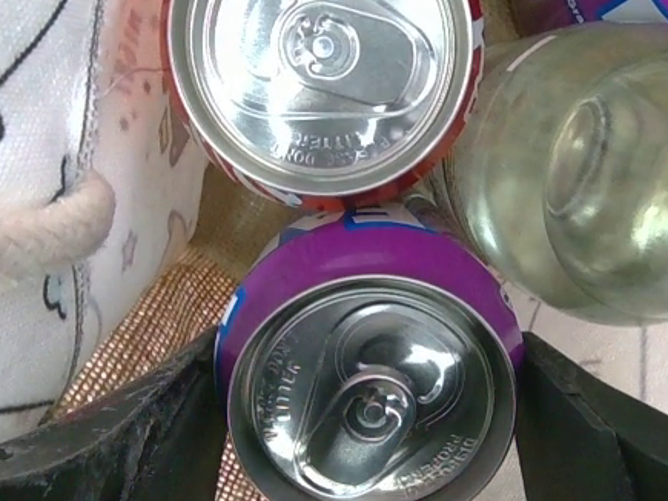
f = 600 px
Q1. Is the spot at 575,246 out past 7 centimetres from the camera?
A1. Yes.

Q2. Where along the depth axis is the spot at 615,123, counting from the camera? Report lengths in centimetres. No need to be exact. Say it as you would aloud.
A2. Ten centimetres.

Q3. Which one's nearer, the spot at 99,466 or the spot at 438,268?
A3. The spot at 99,466.

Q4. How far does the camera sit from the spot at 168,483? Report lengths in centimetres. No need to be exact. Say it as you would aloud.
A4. Ten centimetres.

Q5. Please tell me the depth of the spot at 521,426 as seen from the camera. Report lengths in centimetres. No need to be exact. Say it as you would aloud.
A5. Twelve centimetres.

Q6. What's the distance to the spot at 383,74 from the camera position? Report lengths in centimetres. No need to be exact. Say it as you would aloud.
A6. Ten centimetres.

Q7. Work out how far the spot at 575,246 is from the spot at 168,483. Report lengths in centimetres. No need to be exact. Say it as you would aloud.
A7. Eight centimetres.

